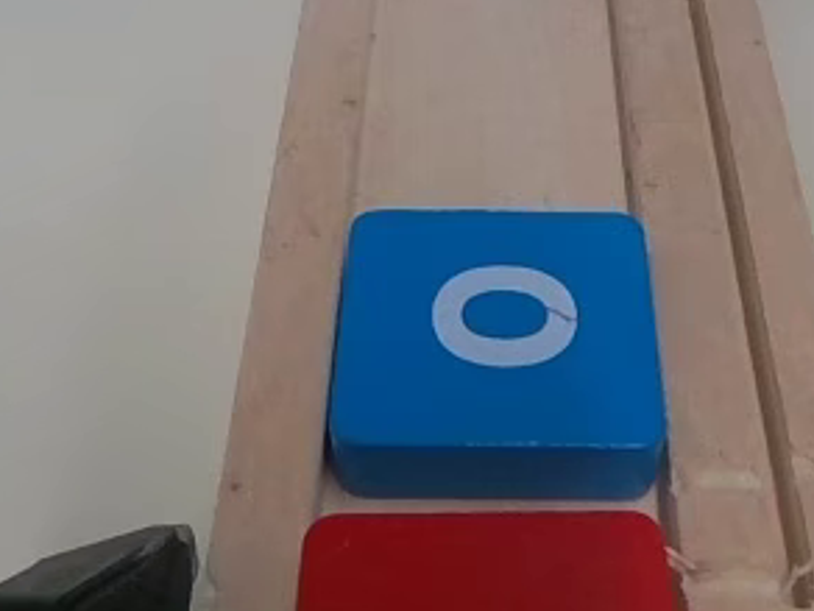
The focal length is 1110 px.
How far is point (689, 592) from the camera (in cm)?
9.3
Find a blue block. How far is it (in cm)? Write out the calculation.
Pixel: (497, 375)
Edges: (336, 351), (657, 357)
Span in the image = sqrt((657 - 336)^2 + (357 - 351)^2) = 321 px
Real span ≈ 2.9 cm
Depth = focal length * real span / span in the image = 1110 * 2.9 / 321 = 10.0 cm
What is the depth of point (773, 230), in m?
0.119
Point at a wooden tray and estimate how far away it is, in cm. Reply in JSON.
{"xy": [528, 32], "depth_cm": 14.3}
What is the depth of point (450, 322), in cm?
10.4
